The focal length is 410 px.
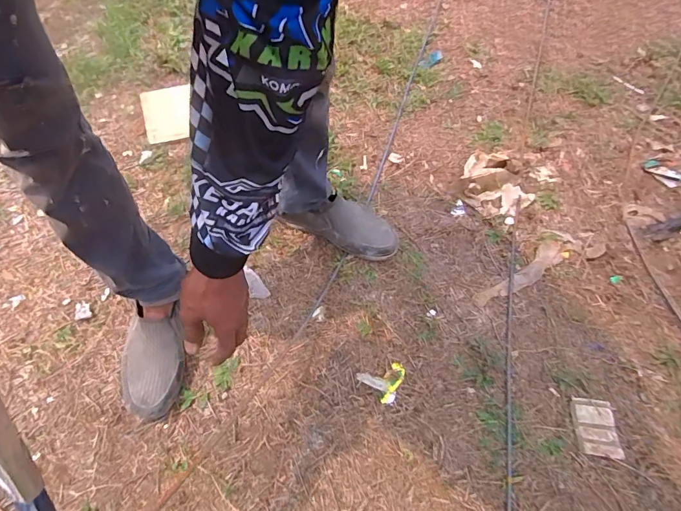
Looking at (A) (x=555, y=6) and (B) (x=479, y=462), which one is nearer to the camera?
(B) (x=479, y=462)

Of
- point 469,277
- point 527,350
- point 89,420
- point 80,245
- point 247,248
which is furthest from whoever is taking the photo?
point 469,277

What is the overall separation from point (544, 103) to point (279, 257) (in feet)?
2.63

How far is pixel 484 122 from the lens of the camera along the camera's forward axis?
1.05m

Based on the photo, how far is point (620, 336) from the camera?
737 mm

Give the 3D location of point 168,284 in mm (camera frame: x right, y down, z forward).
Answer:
(-284, 47, 653)

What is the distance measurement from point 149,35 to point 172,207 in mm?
683

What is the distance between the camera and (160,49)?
1.15m

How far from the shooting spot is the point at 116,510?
0.56 m

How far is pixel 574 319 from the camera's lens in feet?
2.48

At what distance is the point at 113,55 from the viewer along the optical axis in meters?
1.11

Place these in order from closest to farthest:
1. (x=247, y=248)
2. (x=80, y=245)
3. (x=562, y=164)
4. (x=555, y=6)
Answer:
(x=247, y=248) < (x=80, y=245) < (x=562, y=164) < (x=555, y=6)

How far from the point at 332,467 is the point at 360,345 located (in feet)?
0.66

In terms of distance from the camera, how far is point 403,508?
59.5cm

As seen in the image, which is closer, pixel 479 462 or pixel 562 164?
pixel 479 462

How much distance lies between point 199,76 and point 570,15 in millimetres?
1414

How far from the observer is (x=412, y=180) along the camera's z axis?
94.9 centimetres

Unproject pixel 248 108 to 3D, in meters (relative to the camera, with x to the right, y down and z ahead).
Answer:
(-0.066, -0.105, 0.288)

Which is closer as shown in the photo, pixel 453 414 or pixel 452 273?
pixel 453 414

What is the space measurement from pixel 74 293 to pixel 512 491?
79.7 cm

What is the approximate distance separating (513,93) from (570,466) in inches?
35.41

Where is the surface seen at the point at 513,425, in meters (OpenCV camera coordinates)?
(0.264, 0.263, 0.657)

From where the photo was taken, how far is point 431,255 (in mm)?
839
